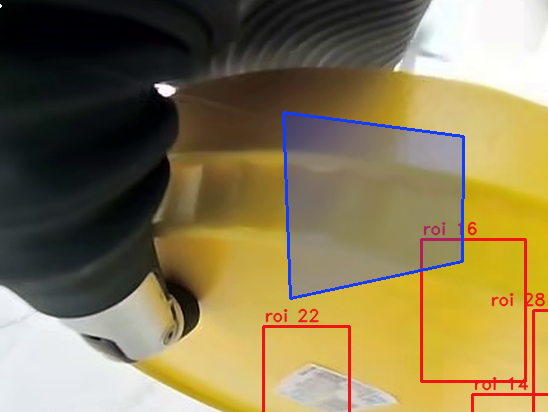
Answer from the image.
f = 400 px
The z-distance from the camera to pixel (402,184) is 73 mm.
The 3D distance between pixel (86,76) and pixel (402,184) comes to 53 mm.
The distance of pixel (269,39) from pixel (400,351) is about 98 mm.
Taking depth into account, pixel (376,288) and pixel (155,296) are 57 mm apart.
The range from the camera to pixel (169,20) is 57 mm.
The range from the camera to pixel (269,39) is 100 mm.
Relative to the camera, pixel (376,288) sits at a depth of 106 mm.
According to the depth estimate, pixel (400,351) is 124 mm from the camera.
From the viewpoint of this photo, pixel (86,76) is 52 mm away.
